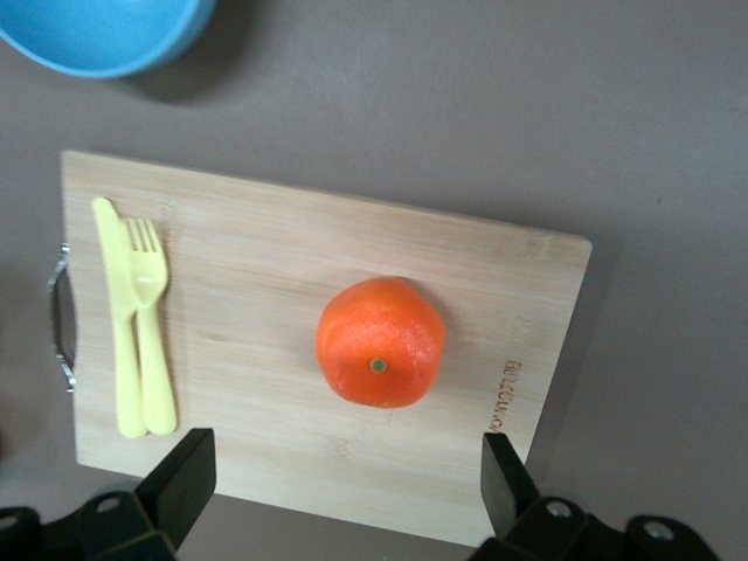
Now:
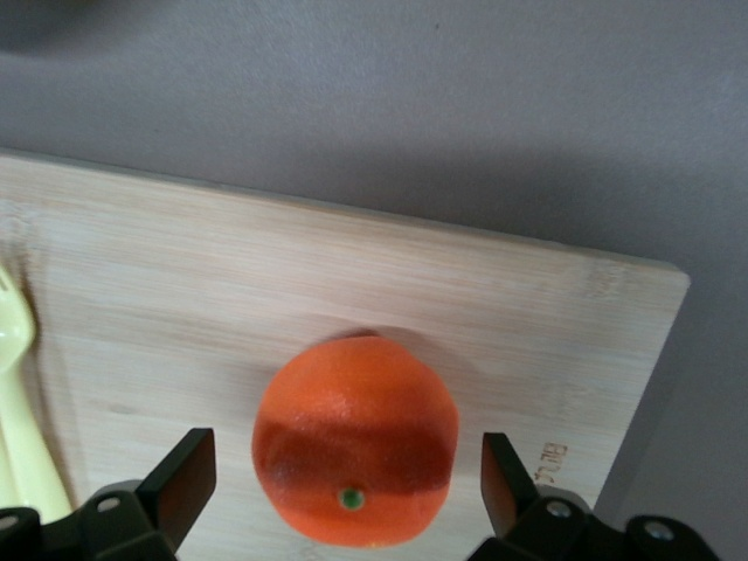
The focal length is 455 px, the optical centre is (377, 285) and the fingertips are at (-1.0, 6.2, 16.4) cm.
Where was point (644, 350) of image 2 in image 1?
[567, 293]
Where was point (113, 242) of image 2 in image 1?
[225, 221]
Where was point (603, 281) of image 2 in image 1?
[537, 246]
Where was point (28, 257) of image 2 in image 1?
[169, 231]
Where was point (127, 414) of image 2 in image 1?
[221, 341]
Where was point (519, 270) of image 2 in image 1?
[483, 239]
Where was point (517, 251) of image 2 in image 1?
[482, 227]
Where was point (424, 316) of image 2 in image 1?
[423, 269]
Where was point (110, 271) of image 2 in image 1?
[221, 240]
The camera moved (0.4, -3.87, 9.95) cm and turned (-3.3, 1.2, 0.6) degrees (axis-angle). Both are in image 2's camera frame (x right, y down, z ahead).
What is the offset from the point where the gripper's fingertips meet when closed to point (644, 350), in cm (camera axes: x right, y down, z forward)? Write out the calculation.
Match in image 1: (567, 293)
Lens distortion: small
Corrected for the turn = (567, 293) rotated by (3.3, -1.2, -0.6) degrees = (556, 265)
Disparity in x = 556 - 644 = -88 px
Pixels from centre = 556 - 377 = 179 px
Depth = (focal length · move right - pixels from centre · move ahead) / disparity = (455 · 0.4 - 179 · 9.95) / (-88) = (182 - 1781.05) / (-88) = -1599.05 / (-88) = 18.2 cm
Right of the camera = (x - centre x) · depth / focal length = (644 - 377) · 18.2 / 455 = 10.7 cm
Down from the camera = (y - centre y) · depth / focal length = (350 - 285) · 18.2 / 455 = 2.6 cm
From the fingertips = (right, down, depth) - fingertips = (10.7, 2.6, 18.2) - (-1.0, 6.2, 16.4) = (11.7, -3.6, 1.8) cm
Between the fingers? no
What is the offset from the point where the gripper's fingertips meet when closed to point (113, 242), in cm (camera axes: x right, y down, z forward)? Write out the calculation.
Match in image 1: (225, 221)
Lens distortion: small
Corrected for the turn = (225, 221) rotated by (3.3, -1.2, -0.6) degrees = (212, 195)
Disparity in x = 212 - 113 = 99 px
Pixels from centre = 212 - 377 = -165 px
Depth = (focal length · move right - pixels from centre · move ahead) / disparity = (455 · 0.4 - (-165) · 9.95) / 99 = (182 - (-1641.75)) / 99 = 1823.75 / 99 = 18.4 cm
Right of the camera = (x - centre x) · depth / focal length = (113 - 377) · 18.4 / 455 = -10.7 cm
Down from the camera = (y - centre y) · depth / focal length = (242 - 285) · 18.4 / 455 = -1.7 cm
From the fingertips = (right, down, depth) - fingertips = (-10.7, -1.7, 18.4) - (-1.0, 6.2, 16.4) = (-9.7, -7.9, 2.0) cm
Between the fingers? no
